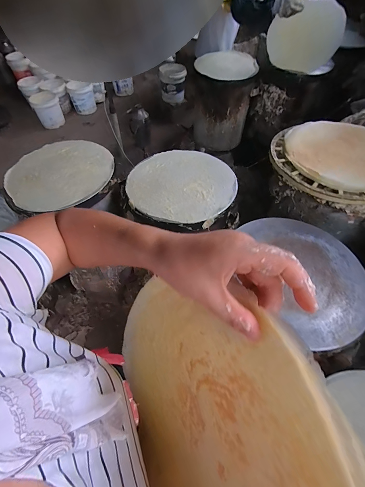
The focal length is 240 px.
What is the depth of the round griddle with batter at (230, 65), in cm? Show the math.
Opposite edges: (194, 68), (257, 64)
Real size ≈ 36.5 cm
Size in the image = √((257 − 194)² + (68 − 64)²) = 63 px
Depth = focal length × real size ÷ size in the image = 240 × 36.5 ÷ 63 = 139.0 cm
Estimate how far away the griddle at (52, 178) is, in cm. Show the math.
Opposite edges: (2, 184), (114, 169)
Real size ≈ 39.8 cm
Size in the image = √((114 − 2)² + (184 − 169)²) = 113 px
Depth = focal length × real size ÷ size in the image = 240 × 39.8 ÷ 113 = 84.5 cm
